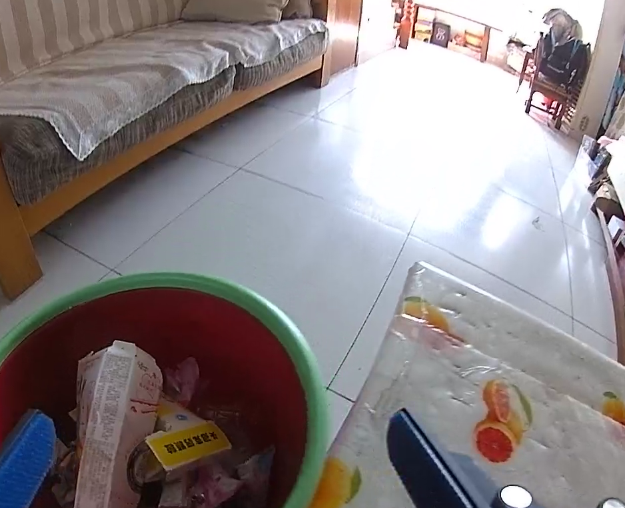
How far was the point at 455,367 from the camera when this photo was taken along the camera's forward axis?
0.316 m

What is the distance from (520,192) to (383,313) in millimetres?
1064

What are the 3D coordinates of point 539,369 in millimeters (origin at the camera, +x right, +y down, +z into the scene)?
(217, 97, 330)

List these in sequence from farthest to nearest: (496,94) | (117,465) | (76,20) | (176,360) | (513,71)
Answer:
(513,71)
(496,94)
(76,20)
(176,360)
(117,465)

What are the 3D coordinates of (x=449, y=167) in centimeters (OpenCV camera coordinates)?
(58.0, -36.4, 162.3)

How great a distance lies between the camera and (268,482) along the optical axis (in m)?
0.302

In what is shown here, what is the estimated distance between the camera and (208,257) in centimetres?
99.6

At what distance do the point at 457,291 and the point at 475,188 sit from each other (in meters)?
1.286

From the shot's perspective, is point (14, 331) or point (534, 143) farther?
point (534, 143)

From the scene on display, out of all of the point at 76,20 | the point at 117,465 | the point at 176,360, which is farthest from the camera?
the point at 76,20

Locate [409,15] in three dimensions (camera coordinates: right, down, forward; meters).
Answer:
(1.020, -2.221, 3.325)

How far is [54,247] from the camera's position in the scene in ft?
3.091

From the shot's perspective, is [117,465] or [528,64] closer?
[117,465]

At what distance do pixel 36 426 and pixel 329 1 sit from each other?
2186 millimetres

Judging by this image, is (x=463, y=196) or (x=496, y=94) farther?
(x=496, y=94)

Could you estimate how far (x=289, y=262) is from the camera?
40.60 inches

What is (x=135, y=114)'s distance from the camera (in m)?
0.920

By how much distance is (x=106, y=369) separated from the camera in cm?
24.4

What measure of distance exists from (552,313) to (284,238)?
82.4cm

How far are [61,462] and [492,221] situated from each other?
1.429 m

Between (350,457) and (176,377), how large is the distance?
0.582 ft

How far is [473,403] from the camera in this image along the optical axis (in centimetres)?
29.3

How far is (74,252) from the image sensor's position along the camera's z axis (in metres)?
0.942
